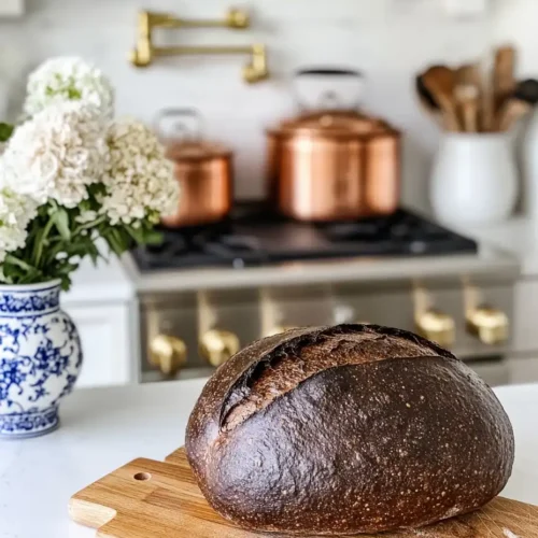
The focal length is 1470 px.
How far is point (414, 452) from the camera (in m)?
1.604
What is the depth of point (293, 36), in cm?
303.1
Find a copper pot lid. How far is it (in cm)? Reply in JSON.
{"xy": [329, 125], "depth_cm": 285.0}
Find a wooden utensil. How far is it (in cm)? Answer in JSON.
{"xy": [504, 75], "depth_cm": 302.3}
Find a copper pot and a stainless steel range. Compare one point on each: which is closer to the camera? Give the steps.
Copper pot: pixel (334, 166), depth ~ 284.0 cm
Stainless steel range: pixel (319, 288), depth ~ 256.4 cm
Compare the depths: 256.4 < 284.0
Answer: stainless steel range
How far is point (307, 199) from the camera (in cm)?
286.3
